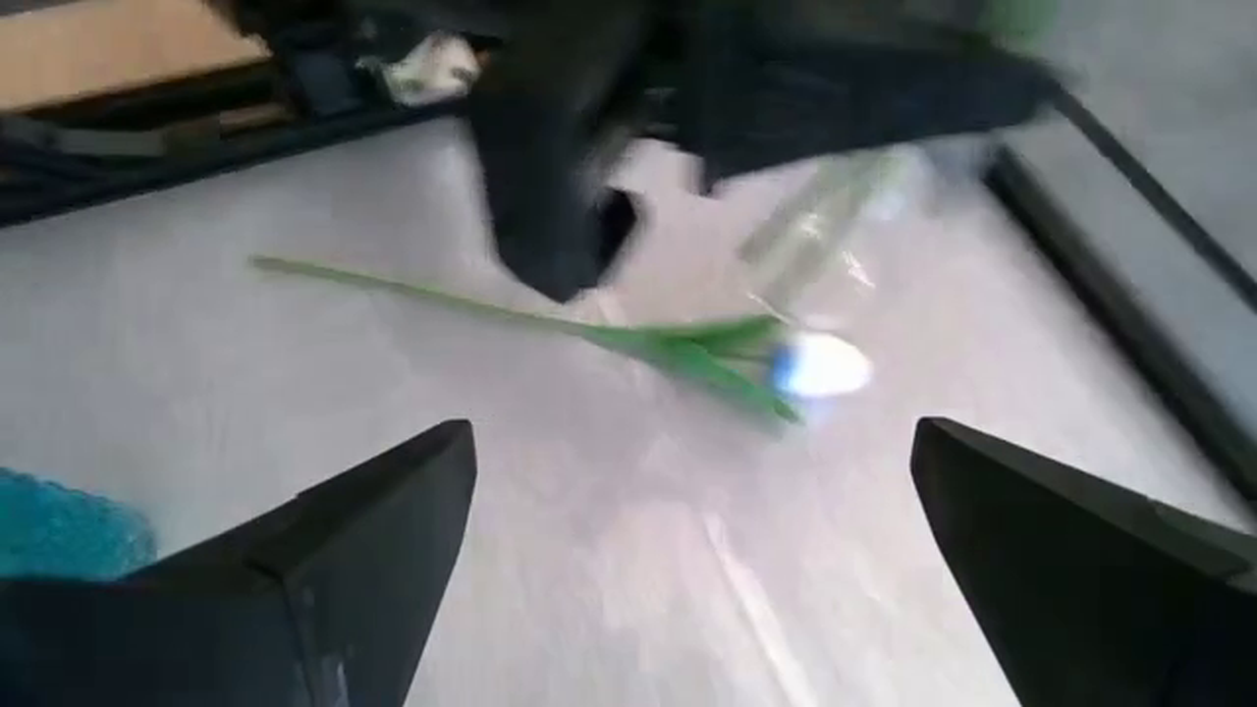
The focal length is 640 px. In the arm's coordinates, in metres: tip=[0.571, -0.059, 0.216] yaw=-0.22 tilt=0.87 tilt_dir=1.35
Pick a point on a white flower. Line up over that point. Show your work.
White flower: at (668, 342)
Where the gripper would land: (643, 612)
Gap right in the picture ≈ 0.015 m
Gap up in the picture ≈ 0.138 m
Picture right, in the arm's axes = (cos(yaw), sin(yaw)) = (cos(-0.22), sin(-0.22)) = (0.976, -0.218)
Picture up, in the arm's axes = (-sin(yaw), cos(yaw)) = (0.218, 0.976)
Move = gap right * picture right + gap up * picture up = 0.015 * (0.976, -0.218) + 0.138 * (0.218, 0.976) = (0.045, 0.131) m
Goal = tip + move = (0.571, -0.059) + (0.045, 0.131) = (0.616, 0.072) m
Length of the move = sqrt(0.045^2 + 0.131^2) = 0.139 m
Lined up to begin with (within 0.02 m)? 0.139 >= 0.02, so no
